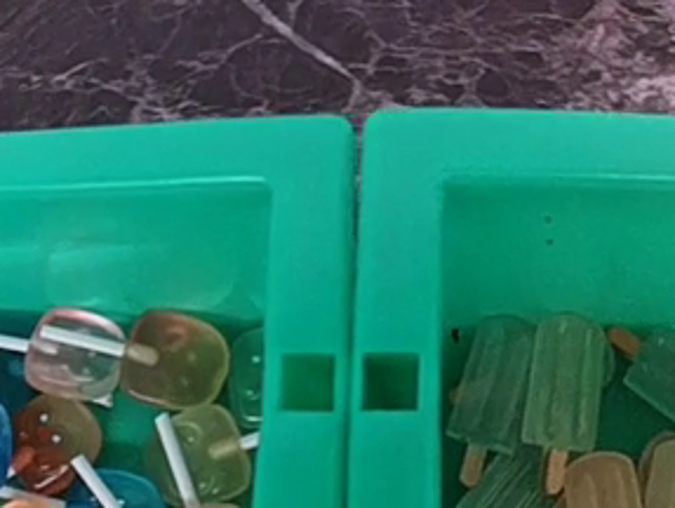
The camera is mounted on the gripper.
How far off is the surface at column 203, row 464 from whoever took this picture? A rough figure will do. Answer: Around 6 in.
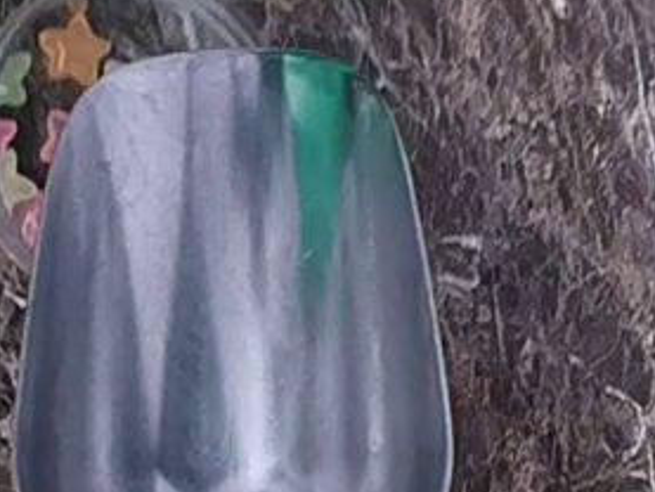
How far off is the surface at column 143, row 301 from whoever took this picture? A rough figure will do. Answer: Around 4 in.
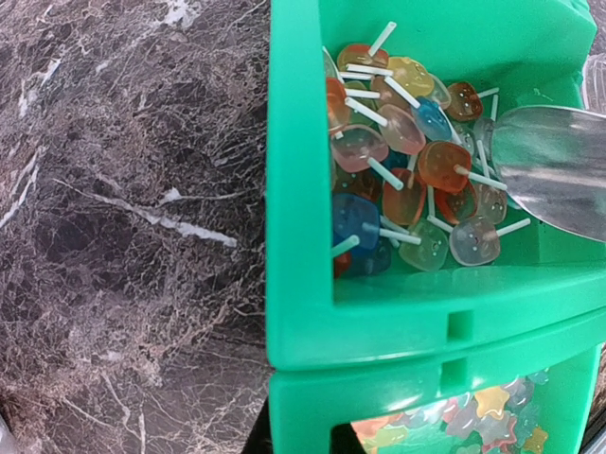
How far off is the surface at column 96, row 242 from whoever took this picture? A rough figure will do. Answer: Around 6 in.
